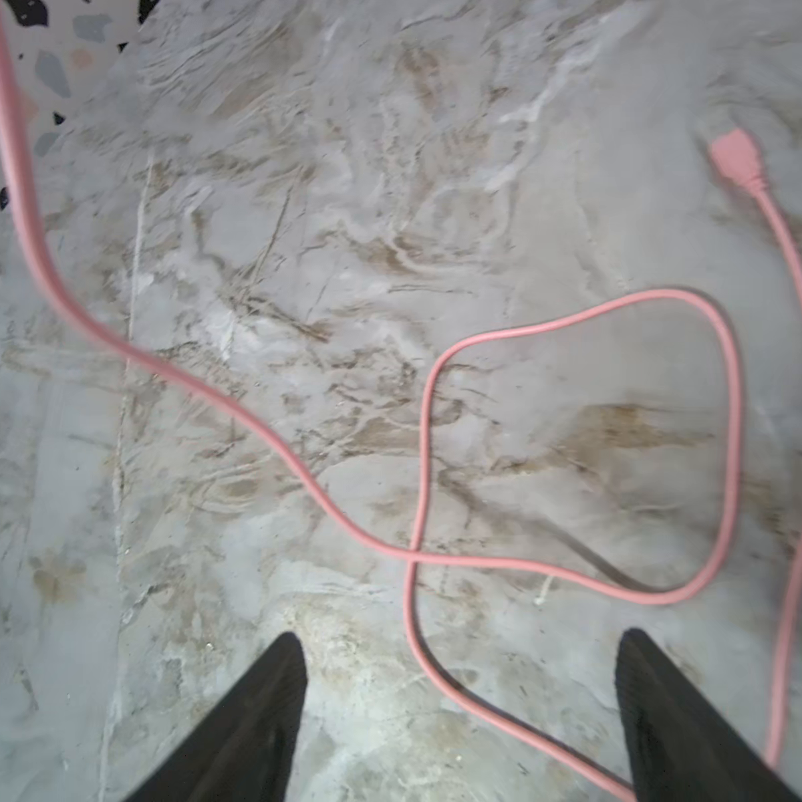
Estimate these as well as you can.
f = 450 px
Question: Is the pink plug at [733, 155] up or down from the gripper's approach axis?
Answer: up

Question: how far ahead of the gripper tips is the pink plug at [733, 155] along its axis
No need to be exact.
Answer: 0.18 metres

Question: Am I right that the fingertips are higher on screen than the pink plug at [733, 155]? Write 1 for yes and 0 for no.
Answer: 0

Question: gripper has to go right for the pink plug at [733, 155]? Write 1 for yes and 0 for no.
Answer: 1

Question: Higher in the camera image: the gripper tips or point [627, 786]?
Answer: the gripper tips

